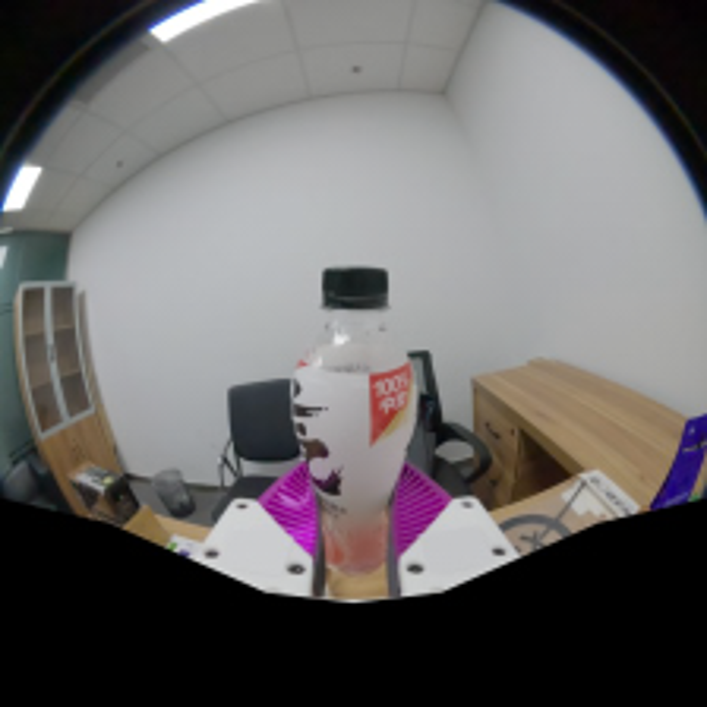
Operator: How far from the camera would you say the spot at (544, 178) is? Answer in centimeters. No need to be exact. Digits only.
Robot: 75
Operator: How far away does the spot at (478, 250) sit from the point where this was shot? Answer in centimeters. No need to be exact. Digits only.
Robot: 135
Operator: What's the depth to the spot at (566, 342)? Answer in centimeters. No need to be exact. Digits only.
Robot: 94
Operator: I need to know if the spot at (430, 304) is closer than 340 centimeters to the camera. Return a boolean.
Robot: True
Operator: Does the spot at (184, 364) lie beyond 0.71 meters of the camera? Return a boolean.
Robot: True
